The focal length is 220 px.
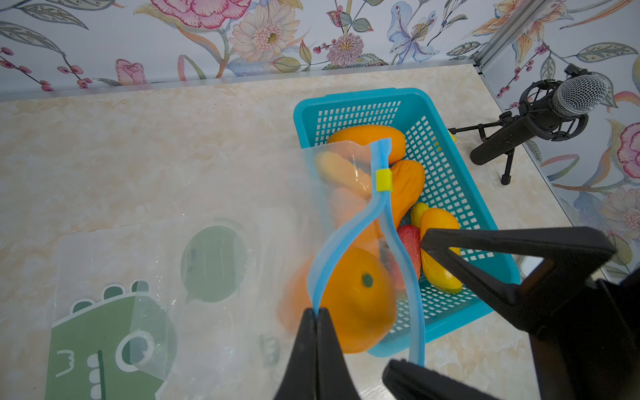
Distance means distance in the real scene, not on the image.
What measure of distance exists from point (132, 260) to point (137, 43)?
13.34 inches

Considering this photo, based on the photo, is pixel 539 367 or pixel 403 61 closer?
pixel 539 367

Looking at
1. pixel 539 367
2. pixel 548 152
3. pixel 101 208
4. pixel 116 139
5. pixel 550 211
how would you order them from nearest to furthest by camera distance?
1. pixel 539 367
2. pixel 101 208
3. pixel 116 139
4. pixel 550 211
5. pixel 548 152

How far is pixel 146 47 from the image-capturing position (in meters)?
0.392

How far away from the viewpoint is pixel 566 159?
0.566 metres

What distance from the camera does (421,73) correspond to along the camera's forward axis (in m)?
0.597

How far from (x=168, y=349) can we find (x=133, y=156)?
0.952 ft

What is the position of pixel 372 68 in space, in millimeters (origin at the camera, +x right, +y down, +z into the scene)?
(146, -312, 590)

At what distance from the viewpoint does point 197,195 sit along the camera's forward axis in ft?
1.242

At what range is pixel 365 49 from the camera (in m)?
0.544

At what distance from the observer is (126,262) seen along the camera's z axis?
328 millimetres

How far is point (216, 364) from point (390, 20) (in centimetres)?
68.3

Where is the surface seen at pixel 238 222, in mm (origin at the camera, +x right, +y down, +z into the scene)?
(-132, 44, 376)

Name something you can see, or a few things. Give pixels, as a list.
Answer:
- yellow slider [383,180]
- blue zipper strip [346,228]

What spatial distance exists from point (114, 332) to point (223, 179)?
24.4 centimetres

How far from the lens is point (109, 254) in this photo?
1.075 feet

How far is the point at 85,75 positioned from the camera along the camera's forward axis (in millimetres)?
406

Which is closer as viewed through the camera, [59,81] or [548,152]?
[59,81]
